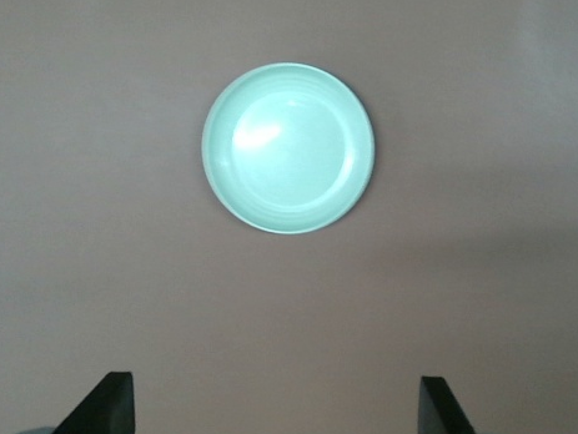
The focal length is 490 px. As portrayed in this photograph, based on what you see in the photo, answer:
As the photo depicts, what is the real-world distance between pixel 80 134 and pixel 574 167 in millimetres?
608

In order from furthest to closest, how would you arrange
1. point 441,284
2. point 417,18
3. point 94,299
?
1. point 94,299
2. point 441,284
3. point 417,18

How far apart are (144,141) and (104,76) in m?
0.091

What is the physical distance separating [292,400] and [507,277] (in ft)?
1.049

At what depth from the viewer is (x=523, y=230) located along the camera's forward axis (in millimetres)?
583

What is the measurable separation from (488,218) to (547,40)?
22.0 cm

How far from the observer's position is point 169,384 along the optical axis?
2.132 feet

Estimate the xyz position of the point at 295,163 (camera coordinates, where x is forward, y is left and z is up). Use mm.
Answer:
(592, -8, 65)

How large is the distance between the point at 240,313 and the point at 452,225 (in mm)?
291

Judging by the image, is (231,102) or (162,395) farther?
(162,395)

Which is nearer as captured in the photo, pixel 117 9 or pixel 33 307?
pixel 117 9

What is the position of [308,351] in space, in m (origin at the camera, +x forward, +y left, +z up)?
(0.628, -0.026, -0.174)

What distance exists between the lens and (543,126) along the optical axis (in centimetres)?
56.5

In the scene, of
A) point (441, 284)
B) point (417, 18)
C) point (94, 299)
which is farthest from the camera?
point (94, 299)

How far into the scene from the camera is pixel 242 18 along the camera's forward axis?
1.890ft

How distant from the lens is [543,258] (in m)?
0.586

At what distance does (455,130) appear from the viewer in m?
0.574

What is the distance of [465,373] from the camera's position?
0.615m

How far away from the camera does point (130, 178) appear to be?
0.615 m

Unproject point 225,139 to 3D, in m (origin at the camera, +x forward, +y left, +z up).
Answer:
(0.588, 0.076, 0.094)

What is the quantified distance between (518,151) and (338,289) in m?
0.277

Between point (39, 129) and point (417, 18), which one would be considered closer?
point (417, 18)

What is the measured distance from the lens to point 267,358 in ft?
2.079
